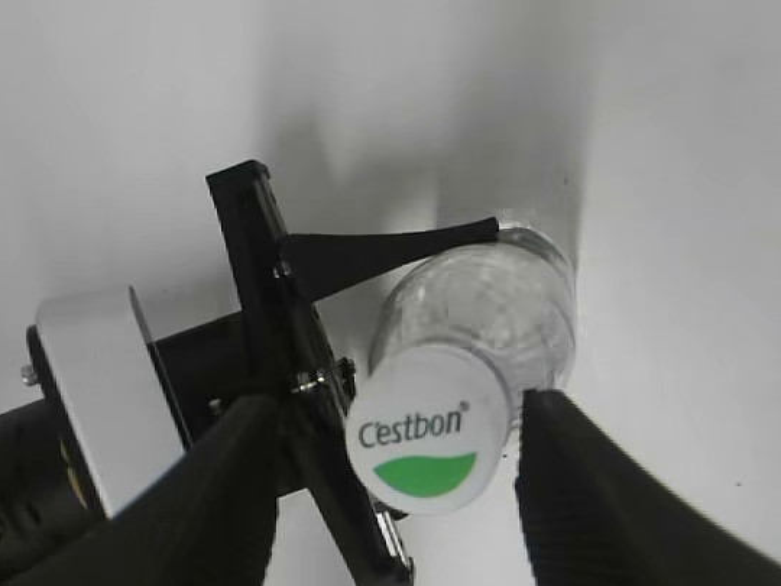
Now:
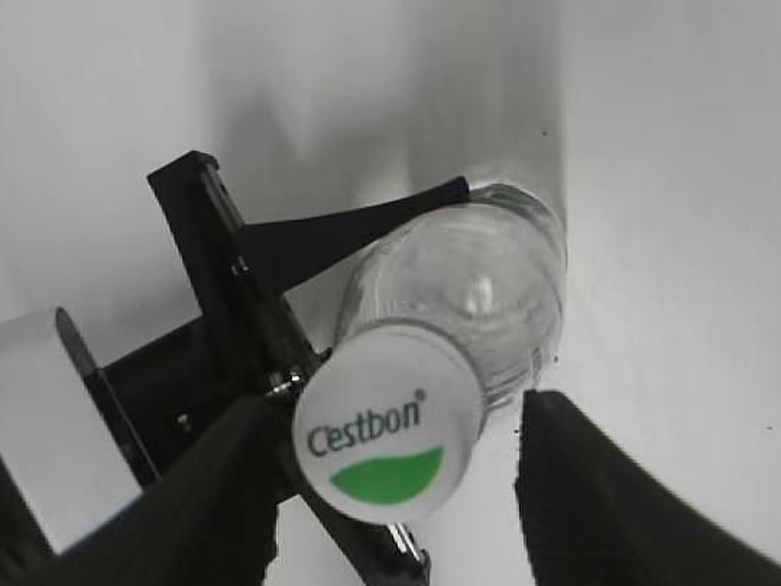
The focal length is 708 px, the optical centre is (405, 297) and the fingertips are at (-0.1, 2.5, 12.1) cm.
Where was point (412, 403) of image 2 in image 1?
[456, 411]
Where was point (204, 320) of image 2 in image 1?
[243, 315]
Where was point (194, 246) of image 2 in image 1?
[241, 247]
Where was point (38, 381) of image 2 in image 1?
[110, 348]
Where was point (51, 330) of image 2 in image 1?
[127, 304]
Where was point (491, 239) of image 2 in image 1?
[518, 277]
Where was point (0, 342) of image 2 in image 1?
[80, 308]
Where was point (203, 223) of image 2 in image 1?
[250, 227]
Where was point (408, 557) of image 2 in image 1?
[397, 561]
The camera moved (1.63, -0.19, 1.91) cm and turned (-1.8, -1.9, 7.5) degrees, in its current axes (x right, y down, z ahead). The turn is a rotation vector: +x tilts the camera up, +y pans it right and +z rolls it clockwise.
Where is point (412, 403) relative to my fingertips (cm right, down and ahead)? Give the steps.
Match in image 1: (456, 411)
Lens distortion: small
Without the rotation = (456, 411) rotated by (1.8, 1.9, -7.5) degrees = (492, 380)
Parallax in x = 492 − 412 = 80 px
Pixels from centre = 492 − 405 = 87 px
Depth = (focal length × move right − pixels from centre × move ahead) / parallax = (708 × 1.63 − 87 × 1.91) / 80 = (1154.04 − 166.17) / 80 = 987.87 / 80 = 12.3 cm
Right of the camera = (x − centre x) × depth / focal length = (412 − 405) × 12.3 / 708 = 0.1 cm
Down from the camera = (y − centre y) × depth / focal length = (403 − 297) × 12.3 / 708 = 1.8 cm
Offset = (right, down, depth) − fingertips = (0.1, 1.8, 12.3) − (-0.1, 2.5, 12.1) = (0.2, -0.7, 0.2) cm
Is that point where the fingertips would close? yes
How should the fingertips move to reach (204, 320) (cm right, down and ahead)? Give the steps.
Match in image 1: (243, 315)
Lens distortion: small
Without the rotation = (243, 315) rotated by (1.8, 1.9, -7.5) degrees = (270, 312)
Parallax in x = 270 − 204 = 66 px
Pixels from centre = 270 − 405 = -135 px
Depth = (focal length × move right − pixels from centre × move ahead) / parallax = (708 × 1.63 − (-135) × 1.91) / 66 = (1154.04 − (-257.85)) / 66 = 1411.89 / 66 = 21.4 cm
Right of the camera = (x − centre x) × depth / focal length = (204 − 405) × 21.4 / 708 = -6.1 cm
Down from the camera = (y − centre y) × depth / focal length = (320 − 297) × 21.4 / 708 = 0.7 cm
Offset = (right, down, depth) − fingertips = (-6.1, 0.7, 21.4) − (-0.1, 2.5, 12.1) = (-6.0, -1.8, 9.3) cm
Is that point where the fingertips would close? no
